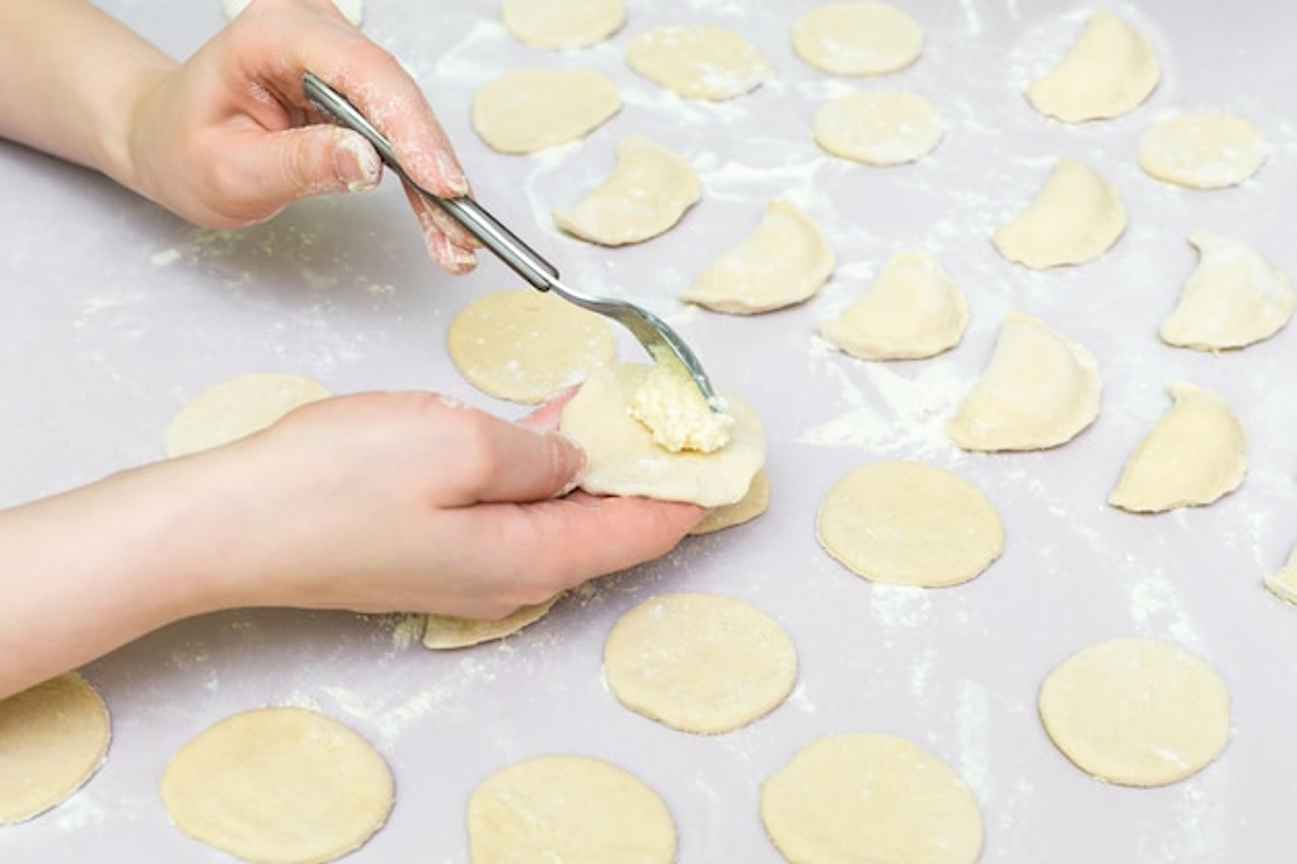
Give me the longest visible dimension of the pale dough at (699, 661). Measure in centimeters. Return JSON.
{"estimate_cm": 6.7}
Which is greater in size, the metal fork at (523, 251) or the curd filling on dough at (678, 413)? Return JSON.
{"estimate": "metal fork"}
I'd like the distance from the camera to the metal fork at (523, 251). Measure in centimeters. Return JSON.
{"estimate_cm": 80.3}
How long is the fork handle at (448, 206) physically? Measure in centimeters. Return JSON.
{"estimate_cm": 11.2}
